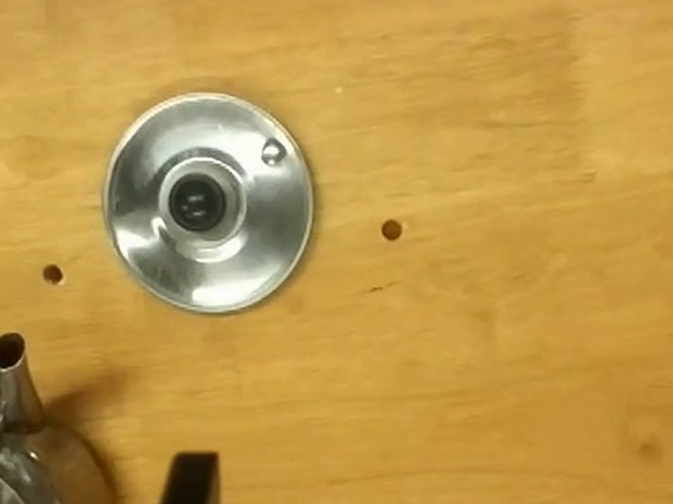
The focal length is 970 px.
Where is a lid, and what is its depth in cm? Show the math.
Position in the image: (207, 182)
Endpoints: (208, 94), (208, 312)
Span in the image = 312 - 94 = 218 px
Physical span: about 9.4 cm
Depth = focal length * physical span / span in the image = 970 * 9.4 / 218 = 41.8 cm
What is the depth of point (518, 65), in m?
0.40
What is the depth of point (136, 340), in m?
0.45
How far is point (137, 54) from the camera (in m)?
0.42
